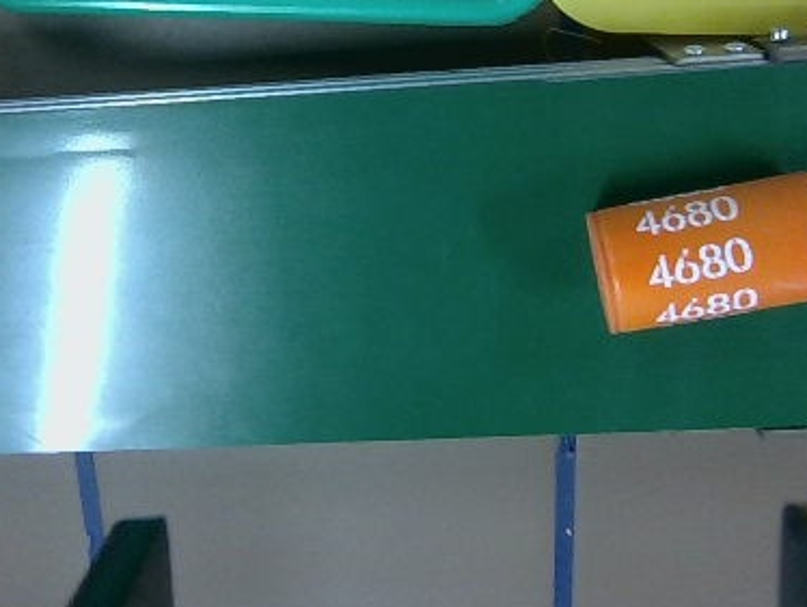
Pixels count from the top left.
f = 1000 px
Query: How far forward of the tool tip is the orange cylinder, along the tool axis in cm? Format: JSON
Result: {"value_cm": 19.8}
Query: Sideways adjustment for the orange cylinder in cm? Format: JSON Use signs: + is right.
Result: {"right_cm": 11.4}
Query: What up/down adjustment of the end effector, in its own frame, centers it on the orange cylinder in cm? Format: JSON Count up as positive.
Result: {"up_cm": 1.0}
